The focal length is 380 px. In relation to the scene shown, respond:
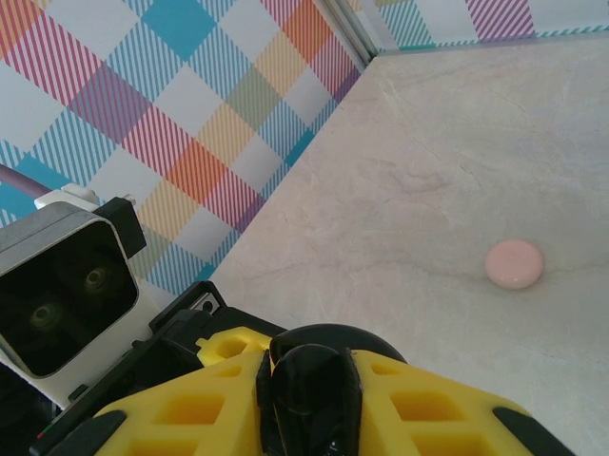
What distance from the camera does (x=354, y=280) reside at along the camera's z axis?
48.2 centimetres

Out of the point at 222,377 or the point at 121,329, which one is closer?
the point at 222,377

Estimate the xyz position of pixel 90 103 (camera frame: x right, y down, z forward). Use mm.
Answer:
(-316, -191, 561)

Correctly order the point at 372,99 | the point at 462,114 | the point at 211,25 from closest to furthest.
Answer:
the point at 462,114
the point at 211,25
the point at 372,99

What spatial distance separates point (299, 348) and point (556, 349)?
319 millimetres

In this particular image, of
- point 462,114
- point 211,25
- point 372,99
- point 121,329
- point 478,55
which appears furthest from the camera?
point 372,99

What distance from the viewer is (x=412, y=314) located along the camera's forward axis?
1.337ft

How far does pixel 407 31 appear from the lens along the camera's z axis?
2.239ft

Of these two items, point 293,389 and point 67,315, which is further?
point 67,315

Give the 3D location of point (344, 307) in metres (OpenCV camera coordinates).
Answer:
(0.056, 0.098, 0.469)

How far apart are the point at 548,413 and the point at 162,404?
337mm

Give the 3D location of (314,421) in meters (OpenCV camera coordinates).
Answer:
(0.003, 0.045, 0.087)

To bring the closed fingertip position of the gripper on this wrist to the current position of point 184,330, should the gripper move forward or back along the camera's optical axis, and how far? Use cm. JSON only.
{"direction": "forward", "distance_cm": 5.5}

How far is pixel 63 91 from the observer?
0.538 meters

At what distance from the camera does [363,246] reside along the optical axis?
0.503 m

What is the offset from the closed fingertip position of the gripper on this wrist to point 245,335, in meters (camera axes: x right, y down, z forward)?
(-0.022, 0.005, 0.048)

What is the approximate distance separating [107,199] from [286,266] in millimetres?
318

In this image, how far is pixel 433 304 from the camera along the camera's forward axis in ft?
1.310

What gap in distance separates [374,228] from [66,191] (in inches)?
16.08

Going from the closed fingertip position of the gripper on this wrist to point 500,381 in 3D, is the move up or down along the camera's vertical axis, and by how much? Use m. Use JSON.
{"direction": "down", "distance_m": 0.098}

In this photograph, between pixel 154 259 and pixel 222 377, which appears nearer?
pixel 222 377

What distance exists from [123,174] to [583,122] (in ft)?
2.094

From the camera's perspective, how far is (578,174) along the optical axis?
37.7 cm

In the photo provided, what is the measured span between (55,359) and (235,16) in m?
0.664

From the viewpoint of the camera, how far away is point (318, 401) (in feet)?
0.284

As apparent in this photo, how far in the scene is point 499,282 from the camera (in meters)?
0.356

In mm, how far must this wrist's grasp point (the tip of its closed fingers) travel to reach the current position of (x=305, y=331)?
21
